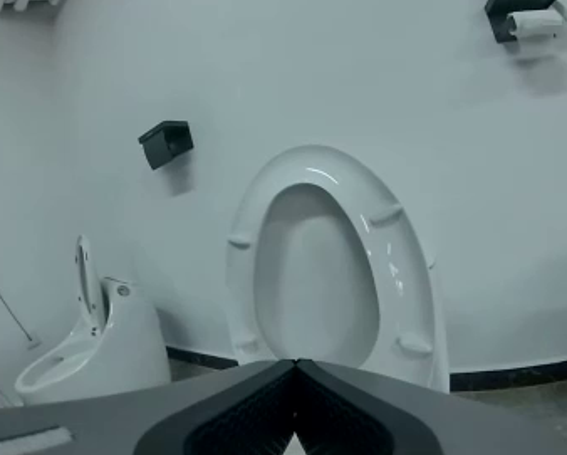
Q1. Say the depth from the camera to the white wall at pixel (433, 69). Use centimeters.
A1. 50.6 cm

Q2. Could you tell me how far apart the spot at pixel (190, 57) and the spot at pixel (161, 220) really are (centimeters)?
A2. 65.6 cm

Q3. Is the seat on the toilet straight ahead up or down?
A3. Up

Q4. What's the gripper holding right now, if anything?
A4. It doesn't appear to be holding anything.

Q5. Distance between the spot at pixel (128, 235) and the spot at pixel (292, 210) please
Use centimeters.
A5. 111.2 cm

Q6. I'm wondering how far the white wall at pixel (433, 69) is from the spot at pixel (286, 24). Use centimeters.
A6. 42.7 cm

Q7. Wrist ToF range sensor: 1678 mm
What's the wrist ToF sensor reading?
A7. The wrist ToF sensor reads 1678 mm.

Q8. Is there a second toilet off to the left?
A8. Yes, there's another white toilet on the left.

